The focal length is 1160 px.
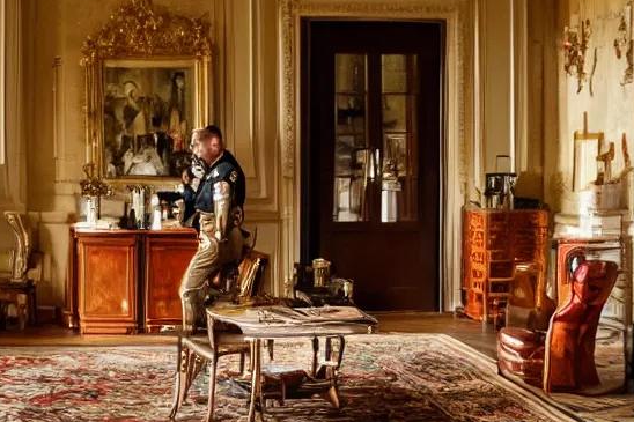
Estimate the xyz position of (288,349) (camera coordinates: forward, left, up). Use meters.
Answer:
(9.13, 0.22, -1.09)

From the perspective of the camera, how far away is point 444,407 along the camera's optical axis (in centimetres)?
703

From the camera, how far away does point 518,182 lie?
11287 millimetres

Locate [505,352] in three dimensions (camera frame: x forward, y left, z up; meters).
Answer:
(7.96, -1.27, -0.96)

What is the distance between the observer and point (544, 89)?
11.4 meters

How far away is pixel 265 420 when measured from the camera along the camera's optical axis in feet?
21.8

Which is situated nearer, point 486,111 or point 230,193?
point 230,193

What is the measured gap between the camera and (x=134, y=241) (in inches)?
392

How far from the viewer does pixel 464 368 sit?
8321 millimetres

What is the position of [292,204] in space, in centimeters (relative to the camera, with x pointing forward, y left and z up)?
(1101, 24, 7)

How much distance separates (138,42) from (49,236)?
1.99m

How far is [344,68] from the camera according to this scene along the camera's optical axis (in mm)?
11153

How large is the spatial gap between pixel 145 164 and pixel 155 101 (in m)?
0.60

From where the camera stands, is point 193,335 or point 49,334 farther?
point 49,334

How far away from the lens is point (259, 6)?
1089cm

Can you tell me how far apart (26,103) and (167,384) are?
4.09 meters

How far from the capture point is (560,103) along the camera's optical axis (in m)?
11.2

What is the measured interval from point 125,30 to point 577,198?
4.42 m

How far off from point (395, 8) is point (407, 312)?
115 inches

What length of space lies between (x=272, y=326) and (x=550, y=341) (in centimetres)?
217

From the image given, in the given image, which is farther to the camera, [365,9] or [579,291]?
[365,9]
